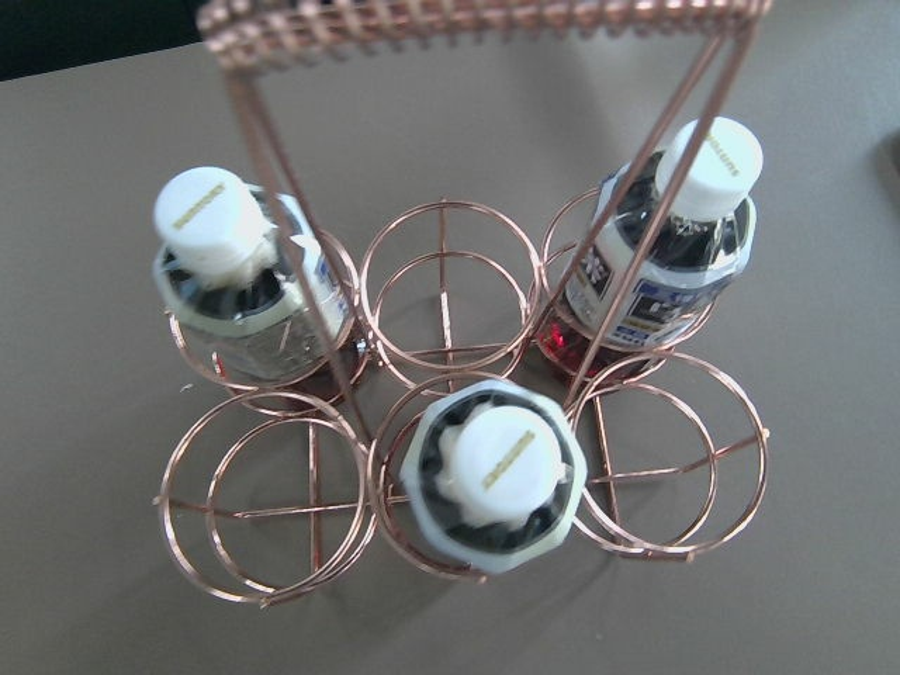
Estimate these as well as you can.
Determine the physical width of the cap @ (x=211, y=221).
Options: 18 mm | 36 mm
36 mm
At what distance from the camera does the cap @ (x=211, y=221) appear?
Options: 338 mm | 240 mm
240 mm
